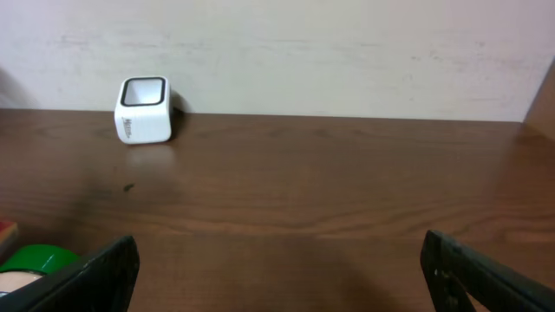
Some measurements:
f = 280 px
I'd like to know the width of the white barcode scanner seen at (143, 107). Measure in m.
0.090 m.

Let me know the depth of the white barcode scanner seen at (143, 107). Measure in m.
0.471 m.

